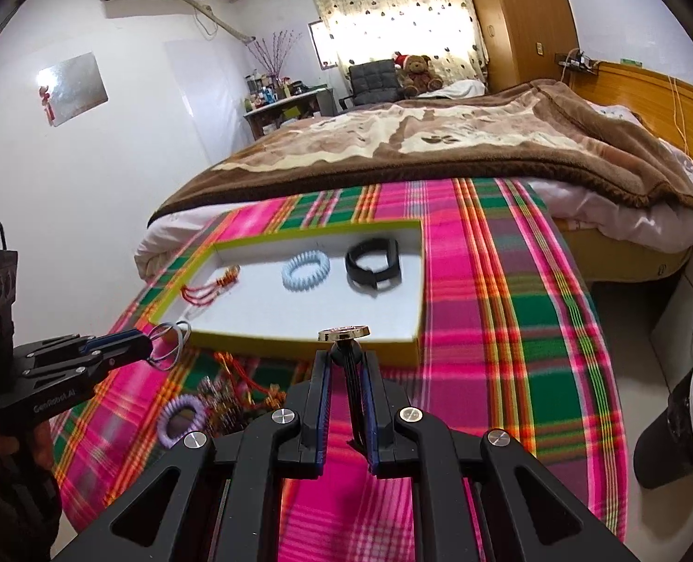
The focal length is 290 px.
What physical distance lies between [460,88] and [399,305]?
2.412 m

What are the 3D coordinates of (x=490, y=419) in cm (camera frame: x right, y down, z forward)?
(9.0, 8.5, 14.6)

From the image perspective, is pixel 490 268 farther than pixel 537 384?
Yes

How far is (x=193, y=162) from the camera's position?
1683 mm

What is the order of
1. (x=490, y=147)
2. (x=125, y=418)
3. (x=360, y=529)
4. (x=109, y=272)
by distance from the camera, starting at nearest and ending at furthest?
(x=360, y=529) → (x=125, y=418) → (x=490, y=147) → (x=109, y=272)

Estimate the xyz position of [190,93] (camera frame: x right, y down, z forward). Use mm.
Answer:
(-1132, -1389, 1536)

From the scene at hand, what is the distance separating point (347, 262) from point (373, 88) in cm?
244.0

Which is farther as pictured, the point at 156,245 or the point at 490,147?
the point at 156,245

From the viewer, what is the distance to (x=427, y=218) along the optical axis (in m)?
0.334

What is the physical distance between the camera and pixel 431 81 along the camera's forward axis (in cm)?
186.6

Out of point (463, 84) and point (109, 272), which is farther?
point (463, 84)

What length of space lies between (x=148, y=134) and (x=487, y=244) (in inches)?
75.09

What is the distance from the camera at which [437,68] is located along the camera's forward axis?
1885mm

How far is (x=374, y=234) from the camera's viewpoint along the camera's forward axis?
0.970ft

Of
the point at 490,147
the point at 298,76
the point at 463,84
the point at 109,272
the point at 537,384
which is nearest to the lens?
the point at 537,384

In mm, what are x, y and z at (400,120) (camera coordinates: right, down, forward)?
(243, -727, 1134)

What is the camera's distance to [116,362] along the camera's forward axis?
0.476 feet

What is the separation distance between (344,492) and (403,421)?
0.105 m

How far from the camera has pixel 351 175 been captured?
568 mm

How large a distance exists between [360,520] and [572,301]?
0.228 metres

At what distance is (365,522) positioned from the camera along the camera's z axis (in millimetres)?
115

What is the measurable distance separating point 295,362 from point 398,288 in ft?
0.362

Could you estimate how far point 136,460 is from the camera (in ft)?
0.528
